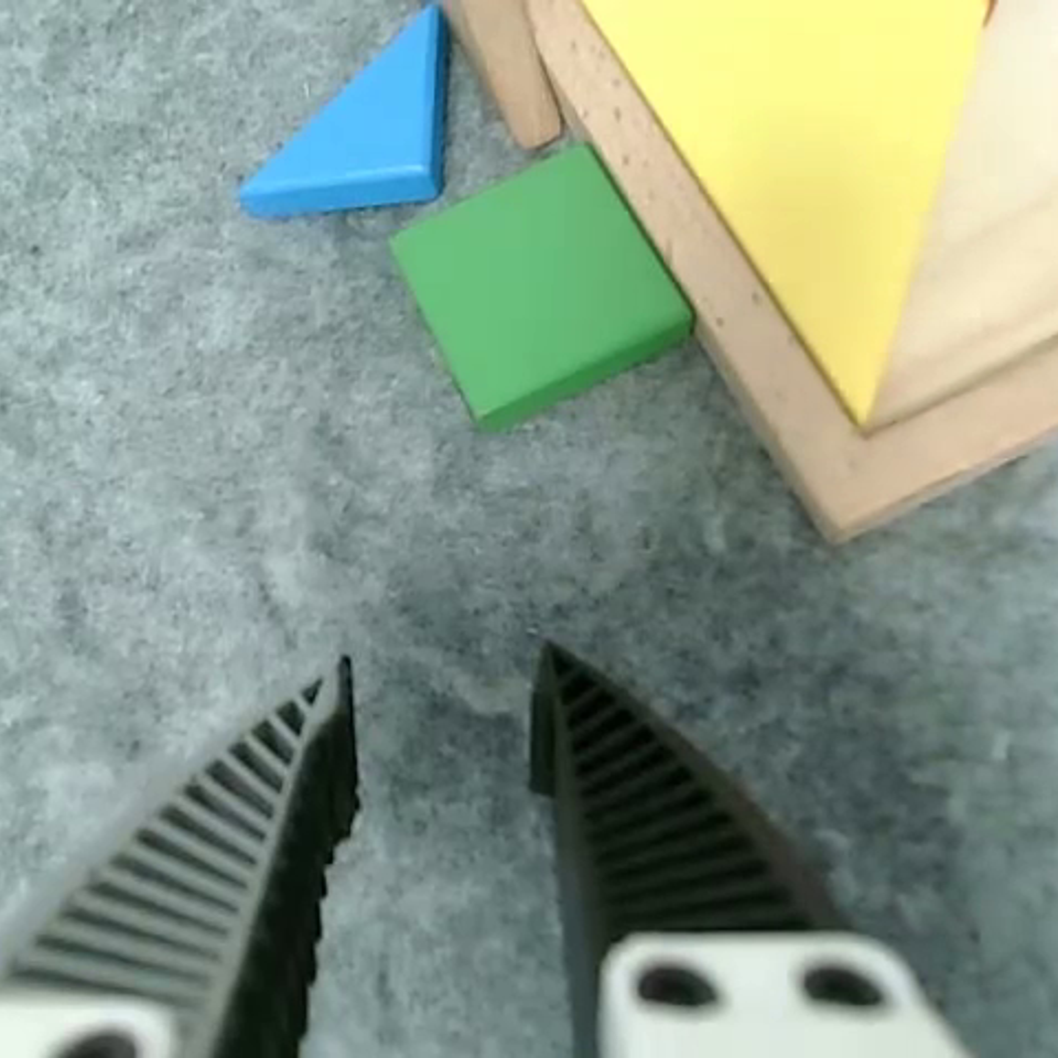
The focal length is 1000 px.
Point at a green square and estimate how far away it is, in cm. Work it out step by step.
Position in the image: (545, 283)
Endpoints: (435, 339), (644, 234)
Size in pixels = √((644 − 435)² + (339 − 234)²) = 234 px
True size ≈ 3.4 cm
Distance from the camera = focal length × true size ÷ size in pixels = 1000 × 3.4 ÷ 234 = 14.5 cm
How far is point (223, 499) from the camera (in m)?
0.161
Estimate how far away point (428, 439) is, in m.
0.155
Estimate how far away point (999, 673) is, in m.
0.129
